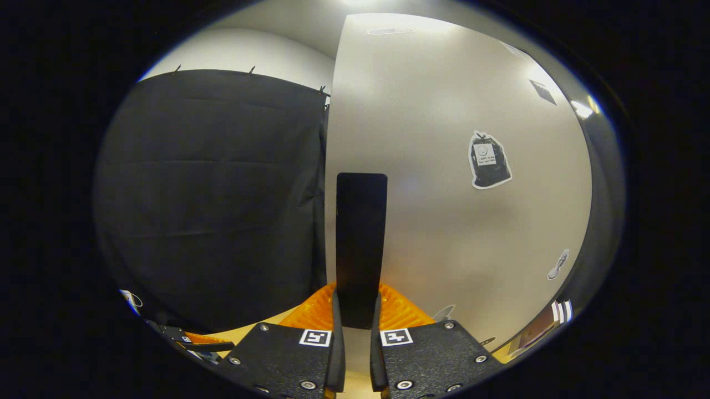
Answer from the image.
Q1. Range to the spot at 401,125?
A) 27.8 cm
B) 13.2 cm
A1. B) 13.2 cm

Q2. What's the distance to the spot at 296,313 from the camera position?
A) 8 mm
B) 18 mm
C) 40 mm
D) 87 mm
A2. D) 87 mm

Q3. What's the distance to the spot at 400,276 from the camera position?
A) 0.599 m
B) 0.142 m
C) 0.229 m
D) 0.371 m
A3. B) 0.142 m

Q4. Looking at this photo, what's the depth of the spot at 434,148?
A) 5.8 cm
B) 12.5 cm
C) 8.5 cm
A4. B) 12.5 cm

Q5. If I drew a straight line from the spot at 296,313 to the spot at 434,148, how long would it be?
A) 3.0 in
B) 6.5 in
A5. B) 6.5 in

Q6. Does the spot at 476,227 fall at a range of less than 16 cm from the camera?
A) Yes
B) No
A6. A) Yes

